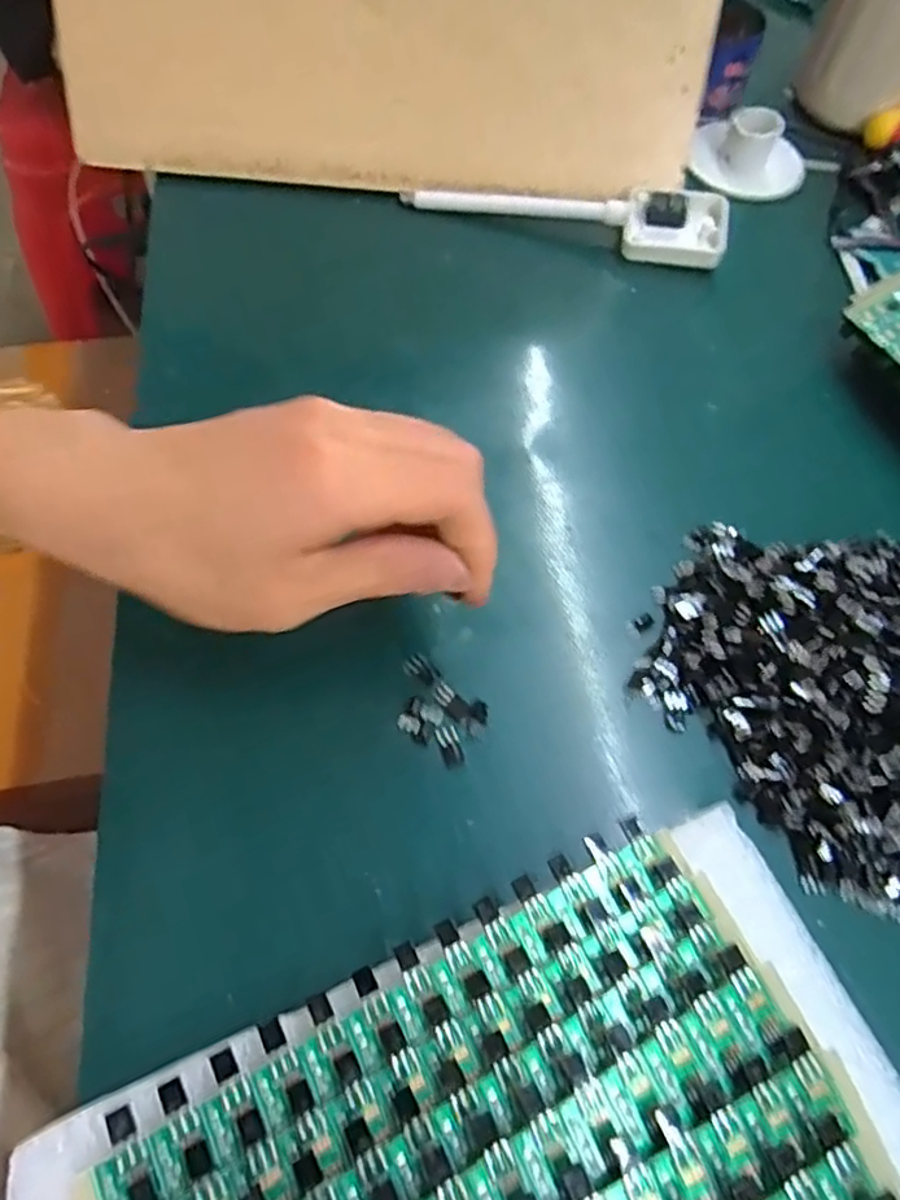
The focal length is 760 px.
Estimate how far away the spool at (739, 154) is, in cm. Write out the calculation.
Edge pixels: (687, 166), (805, 166)
Physical size ≈ 6.4 cm
Size in the image = 805 - 687 = 118 px
Distance from the camera = focal length × physical size / size in the image = 760 × 6.4 / 118 = 41.2 cm
